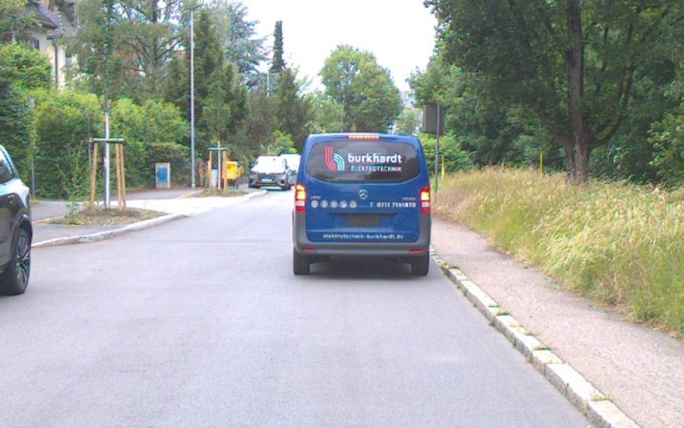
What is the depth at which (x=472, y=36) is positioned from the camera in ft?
124

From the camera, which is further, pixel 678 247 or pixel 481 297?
pixel 481 297

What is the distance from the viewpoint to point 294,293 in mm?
14966

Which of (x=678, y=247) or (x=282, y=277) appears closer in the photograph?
(x=678, y=247)

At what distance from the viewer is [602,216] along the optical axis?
14.2 meters

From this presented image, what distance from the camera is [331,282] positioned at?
16.5 metres

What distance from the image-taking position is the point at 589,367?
907 centimetres

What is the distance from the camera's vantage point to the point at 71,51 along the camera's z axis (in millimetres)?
70113

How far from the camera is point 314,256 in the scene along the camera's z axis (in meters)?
17.1

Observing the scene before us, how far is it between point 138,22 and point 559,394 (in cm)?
6063

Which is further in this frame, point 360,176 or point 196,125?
point 196,125

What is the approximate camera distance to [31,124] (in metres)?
37.9

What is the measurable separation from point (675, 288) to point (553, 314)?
1248mm

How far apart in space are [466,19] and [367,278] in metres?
21.4

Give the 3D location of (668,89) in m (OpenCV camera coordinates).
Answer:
(11.37, -4.14, 44.23)

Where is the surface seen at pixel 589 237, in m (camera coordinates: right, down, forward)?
(2.56, 0.24, 13.24)

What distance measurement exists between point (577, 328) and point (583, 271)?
3.83 meters

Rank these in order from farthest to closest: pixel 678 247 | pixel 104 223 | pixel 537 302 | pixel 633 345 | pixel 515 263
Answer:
pixel 104 223
pixel 515 263
pixel 537 302
pixel 678 247
pixel 633 345

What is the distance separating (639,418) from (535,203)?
46.6ft

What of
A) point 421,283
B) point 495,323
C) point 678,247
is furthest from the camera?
point 421,283

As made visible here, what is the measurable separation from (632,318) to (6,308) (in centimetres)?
640

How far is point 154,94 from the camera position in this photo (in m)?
64.0

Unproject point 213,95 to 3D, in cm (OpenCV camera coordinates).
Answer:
(-534, -469, 5327)
